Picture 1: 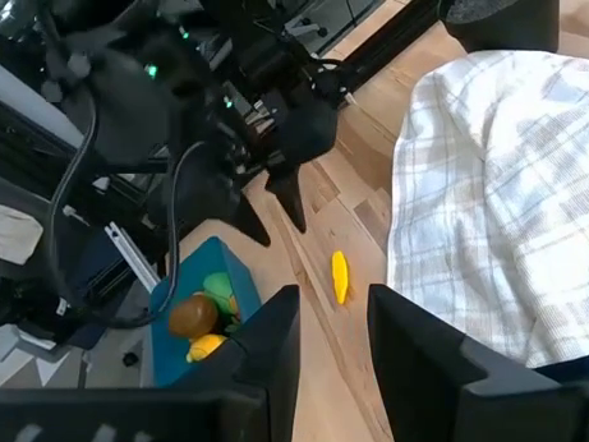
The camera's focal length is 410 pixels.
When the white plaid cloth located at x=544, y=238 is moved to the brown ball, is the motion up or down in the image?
down
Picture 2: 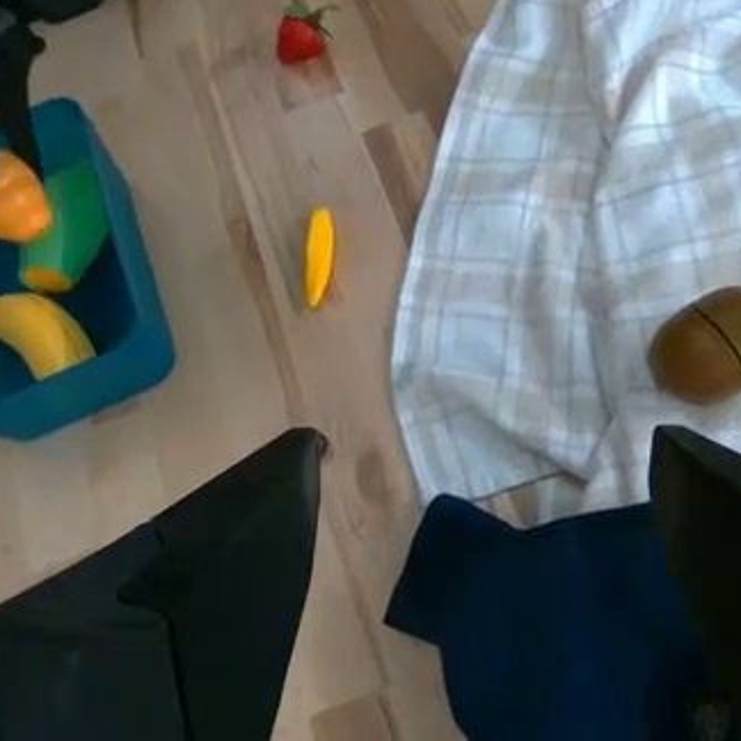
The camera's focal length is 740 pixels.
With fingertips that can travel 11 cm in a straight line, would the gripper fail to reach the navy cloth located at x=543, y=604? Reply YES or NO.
YES
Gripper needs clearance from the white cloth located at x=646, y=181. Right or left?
left
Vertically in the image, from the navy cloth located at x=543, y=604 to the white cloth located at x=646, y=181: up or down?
up
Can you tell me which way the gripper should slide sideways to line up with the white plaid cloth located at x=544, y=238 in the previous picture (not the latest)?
right
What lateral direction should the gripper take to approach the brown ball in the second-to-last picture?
left
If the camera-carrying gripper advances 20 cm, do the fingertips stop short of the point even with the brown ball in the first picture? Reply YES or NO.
YES
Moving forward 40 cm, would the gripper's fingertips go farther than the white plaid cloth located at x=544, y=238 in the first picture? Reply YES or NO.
YES
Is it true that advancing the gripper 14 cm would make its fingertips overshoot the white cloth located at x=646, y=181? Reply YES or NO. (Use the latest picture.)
NO
